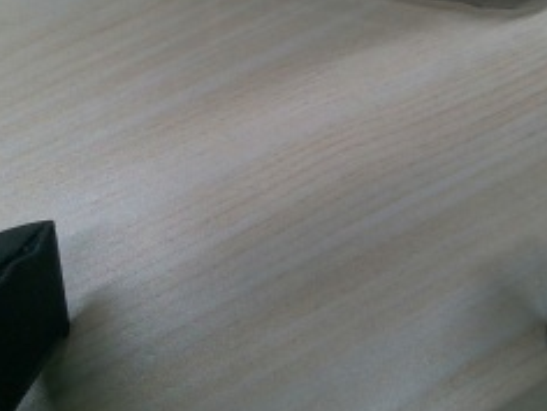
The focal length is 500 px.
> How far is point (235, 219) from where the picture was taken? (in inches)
approx. 4.4 in
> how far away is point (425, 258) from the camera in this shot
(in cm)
approx. 10.9 cm
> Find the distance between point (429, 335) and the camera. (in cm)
approx. 10.2 cm
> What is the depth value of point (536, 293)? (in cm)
approx. 10.6 cm
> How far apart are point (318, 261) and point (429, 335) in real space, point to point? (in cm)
approx. 2.7 cm
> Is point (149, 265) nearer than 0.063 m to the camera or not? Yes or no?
no
